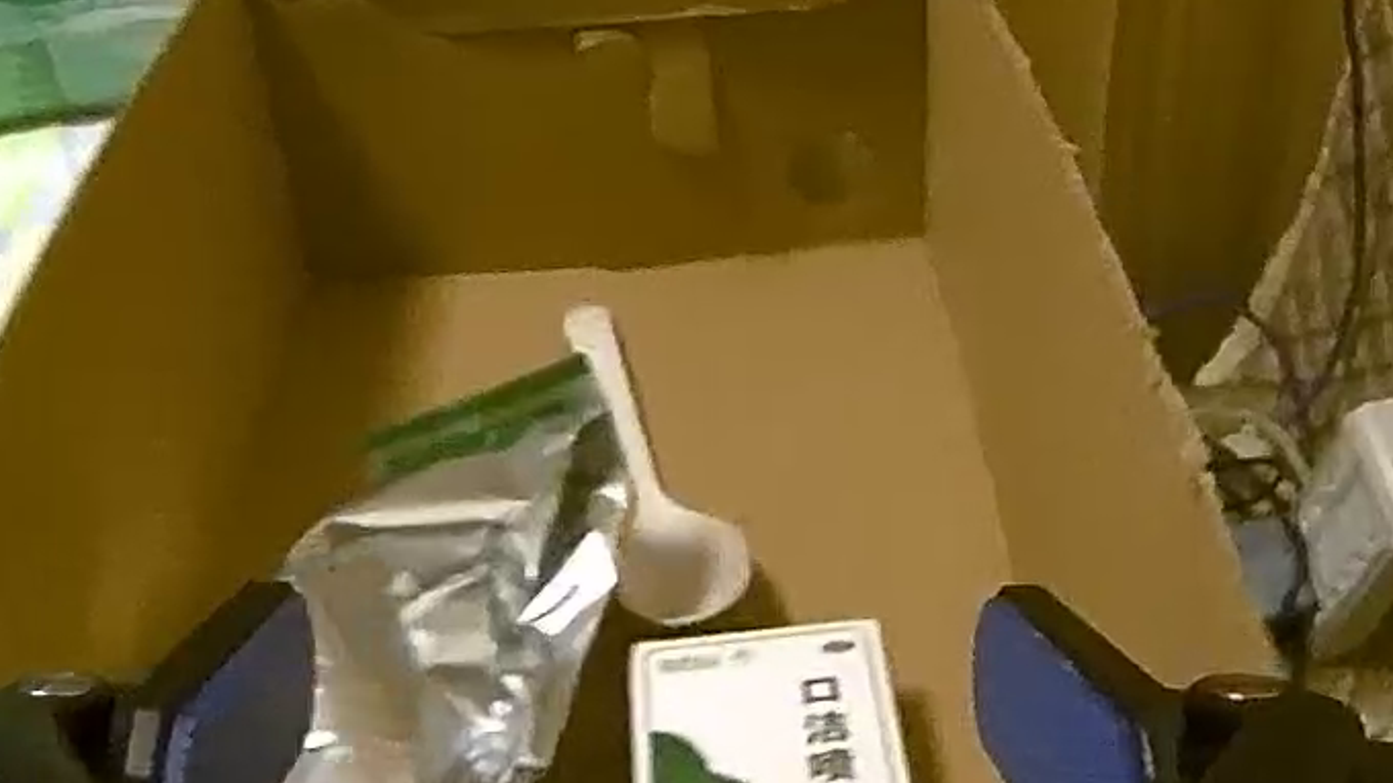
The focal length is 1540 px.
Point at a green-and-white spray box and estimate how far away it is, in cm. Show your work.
Pixel: (783, 777)
Edges: (632, 779), (908, 766)
Size in the image = √((908 − 632)² + (779 − 766)²) = 276 px
Real size ≈ 5.6 cm
Distance = focal length × real size ÷ size in the image = 1540 × 5.6 ÷ 276 = 31.2 cm
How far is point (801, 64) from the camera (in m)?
0.459
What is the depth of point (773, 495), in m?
0.411
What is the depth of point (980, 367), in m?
0.415
